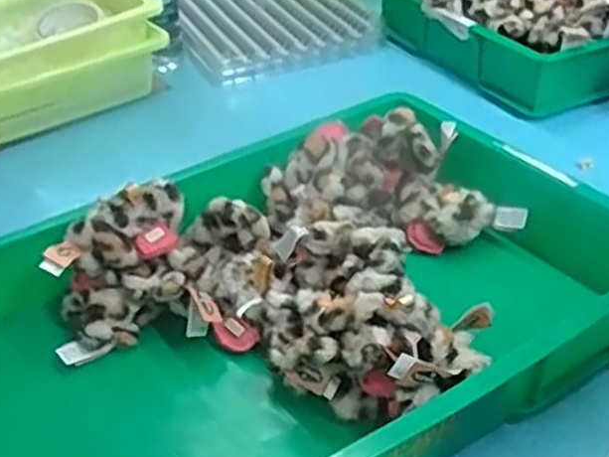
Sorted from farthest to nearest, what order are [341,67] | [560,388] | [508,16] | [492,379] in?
[341,67]
[508,16]
[560,388]
[492,379]

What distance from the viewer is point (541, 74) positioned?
948 millimetres

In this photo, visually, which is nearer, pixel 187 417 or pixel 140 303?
pixel 187 417

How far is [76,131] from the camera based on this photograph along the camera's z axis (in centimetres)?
99.8

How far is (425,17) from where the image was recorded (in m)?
1.079

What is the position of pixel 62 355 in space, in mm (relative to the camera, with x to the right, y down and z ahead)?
(-199, 106, 622)

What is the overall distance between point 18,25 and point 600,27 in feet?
2.397

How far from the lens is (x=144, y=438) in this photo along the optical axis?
57.4 centimetres

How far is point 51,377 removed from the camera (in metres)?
0.622

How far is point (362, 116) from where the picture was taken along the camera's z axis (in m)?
0.813

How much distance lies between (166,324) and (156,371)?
1.84 inches

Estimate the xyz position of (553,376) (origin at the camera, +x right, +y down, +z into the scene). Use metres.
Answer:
(0.187, 0.112, 0.568)

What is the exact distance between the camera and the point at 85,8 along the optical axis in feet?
3.461

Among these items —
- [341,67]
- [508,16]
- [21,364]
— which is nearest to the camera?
[21,364]

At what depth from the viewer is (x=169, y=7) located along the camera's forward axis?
3.621ft

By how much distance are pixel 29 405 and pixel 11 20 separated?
0.622m

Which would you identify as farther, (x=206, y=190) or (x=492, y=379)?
(x=206, y=190)

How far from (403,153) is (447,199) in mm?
71

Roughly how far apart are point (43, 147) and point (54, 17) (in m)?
0.200

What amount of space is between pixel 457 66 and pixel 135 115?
43.3 cm

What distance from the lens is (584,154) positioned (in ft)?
2.981

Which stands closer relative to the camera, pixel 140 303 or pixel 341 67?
pixel 140 303

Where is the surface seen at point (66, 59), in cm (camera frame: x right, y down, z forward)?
(-28.6, -19.8, 95.5)
